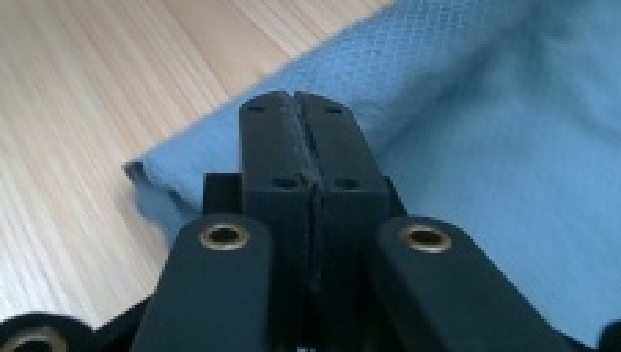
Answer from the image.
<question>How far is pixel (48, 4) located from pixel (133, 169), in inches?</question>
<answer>It's about 3.0 inches.</answer>
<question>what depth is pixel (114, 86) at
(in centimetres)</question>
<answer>17.4 centimetres, roughly.</answer>
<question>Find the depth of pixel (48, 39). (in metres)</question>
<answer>The camera is 0.181 metres from pixel (48, 39).</answer>
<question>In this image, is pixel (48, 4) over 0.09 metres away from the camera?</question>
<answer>Yes</answer>
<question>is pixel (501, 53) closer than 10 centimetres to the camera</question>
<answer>No</answer>
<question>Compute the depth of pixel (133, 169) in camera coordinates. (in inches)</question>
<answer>Roughly 6.3 inches from the viewpoint.</answer>
